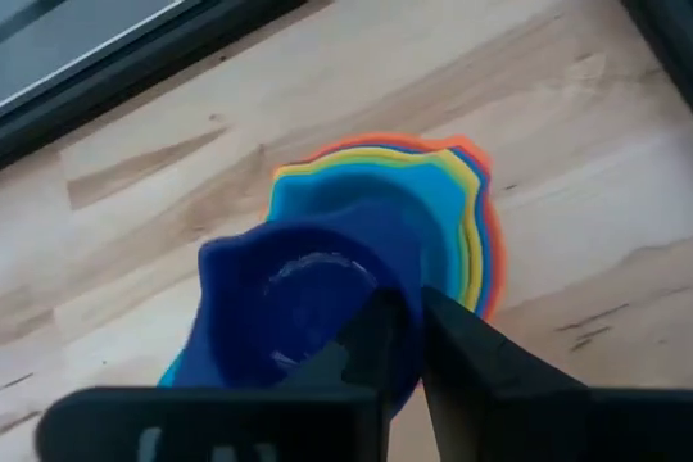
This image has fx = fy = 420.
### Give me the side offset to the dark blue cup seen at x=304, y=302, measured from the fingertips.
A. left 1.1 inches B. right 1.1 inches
A. left 1.1 inches

